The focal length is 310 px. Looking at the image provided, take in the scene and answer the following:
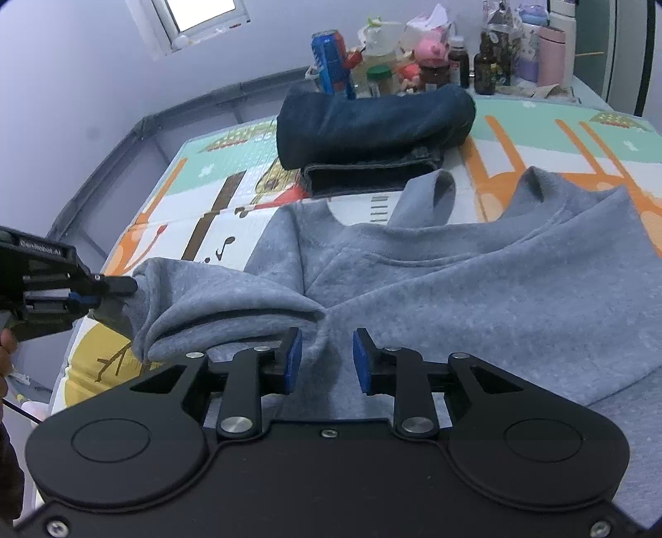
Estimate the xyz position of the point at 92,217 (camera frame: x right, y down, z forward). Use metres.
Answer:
(-1.163, -0.228, 1.180)

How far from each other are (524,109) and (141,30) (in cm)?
178.0

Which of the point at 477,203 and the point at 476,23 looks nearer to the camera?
the point at 477,203

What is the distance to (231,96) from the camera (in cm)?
133.3

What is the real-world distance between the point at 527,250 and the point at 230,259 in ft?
1.046

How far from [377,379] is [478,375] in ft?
0.098

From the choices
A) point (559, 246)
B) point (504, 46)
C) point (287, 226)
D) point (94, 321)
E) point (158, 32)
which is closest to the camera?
point (559, 246)

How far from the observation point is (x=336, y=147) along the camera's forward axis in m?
0.375

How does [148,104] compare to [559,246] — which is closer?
[559,246]

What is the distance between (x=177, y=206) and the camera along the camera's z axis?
501 mm

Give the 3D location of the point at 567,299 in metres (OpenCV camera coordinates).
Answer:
(0.207, 0.031, 0.210)

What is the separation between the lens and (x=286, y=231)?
30.4 centimetres

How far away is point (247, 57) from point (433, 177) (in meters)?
1.350

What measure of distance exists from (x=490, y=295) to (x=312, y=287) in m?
0.153

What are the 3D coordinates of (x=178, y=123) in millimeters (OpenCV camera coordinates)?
(-866, -802, 1495)

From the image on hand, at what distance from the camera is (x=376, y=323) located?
0.236m

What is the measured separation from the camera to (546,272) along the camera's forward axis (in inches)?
8.63

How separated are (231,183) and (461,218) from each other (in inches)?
14.42

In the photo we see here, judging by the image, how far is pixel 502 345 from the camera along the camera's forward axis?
8.06 inches

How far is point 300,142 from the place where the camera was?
1.270 feet

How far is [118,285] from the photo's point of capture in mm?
212

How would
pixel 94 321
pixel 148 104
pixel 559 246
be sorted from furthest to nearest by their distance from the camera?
pixel 148 104, pixel 94 321, pixel 559 246

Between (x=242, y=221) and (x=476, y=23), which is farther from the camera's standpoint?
(x=476, y=23)
